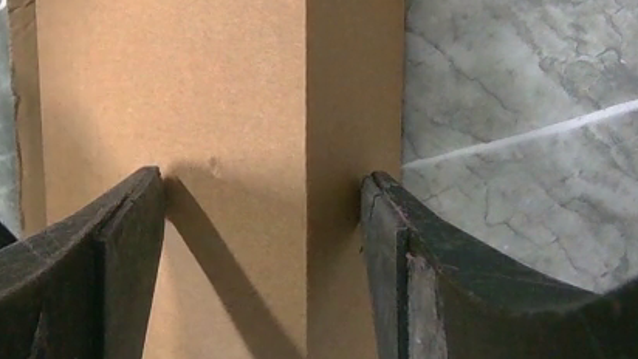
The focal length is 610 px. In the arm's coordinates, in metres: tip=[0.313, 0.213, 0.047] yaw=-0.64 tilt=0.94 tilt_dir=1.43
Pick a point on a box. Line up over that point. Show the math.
Box: pixel (208, 3)
Going straight down, the gripper lands at: (274, 175)
Offset right in the picture ≈ -0.008 m
Offset up in the picture ≈ 0.040 m
Picture right, in the arm's axes = (cos(yaw), sin(yaw)) = (cos(-0.64), sin(-0.64)) = (0.802, -0.597)
Picture up, in the arm's axes = (-sin(yaw), cos(yaw)) = (0.597, 0.802)
Move = offset right × picture right + offset up × picture up = -0.008 × (0.802, -0.597) + 0.040 × (0.597, 0.802) = (0.017, 0.037) m
Target = tip + move = (0.313, 0.213) + (0.017, 0.037) = (0.330, 0.250) m
Length of the move = √(0.017² + 0.037²) = 0.041 m
Lined up before the move (within 0.02 m)? 0.041 ≥ 0.02, so no
